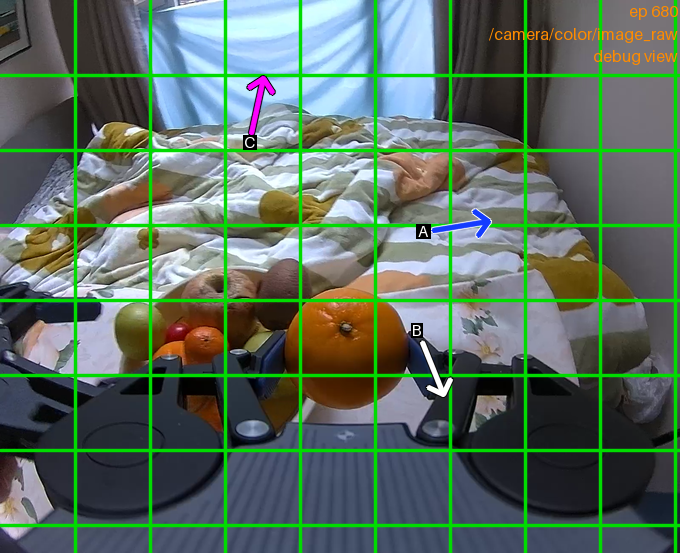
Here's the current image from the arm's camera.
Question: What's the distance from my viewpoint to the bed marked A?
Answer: Around 0.643 m.

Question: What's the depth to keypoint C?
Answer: Around 1.200 m.

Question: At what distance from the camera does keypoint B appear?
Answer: Around 0.071 m.

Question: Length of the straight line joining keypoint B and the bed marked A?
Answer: Around 0.654 m.

